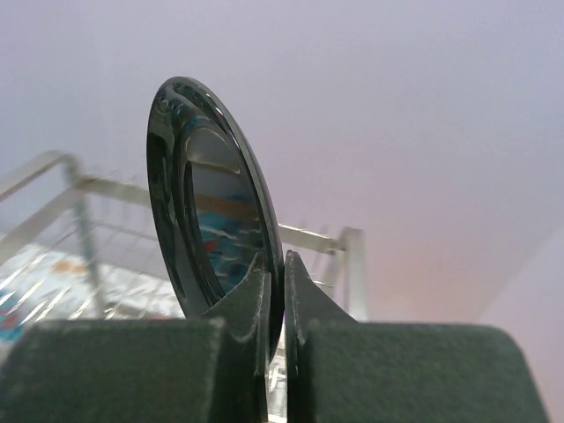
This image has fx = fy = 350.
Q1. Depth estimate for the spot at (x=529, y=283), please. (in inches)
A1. 23.1 inches

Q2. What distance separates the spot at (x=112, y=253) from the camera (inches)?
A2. 31.3 inches

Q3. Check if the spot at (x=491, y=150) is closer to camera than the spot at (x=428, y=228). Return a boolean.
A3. true

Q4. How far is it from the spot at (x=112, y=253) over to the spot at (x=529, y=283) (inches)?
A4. 33.2 inches

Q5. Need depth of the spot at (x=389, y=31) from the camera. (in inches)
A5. 18.6 inches

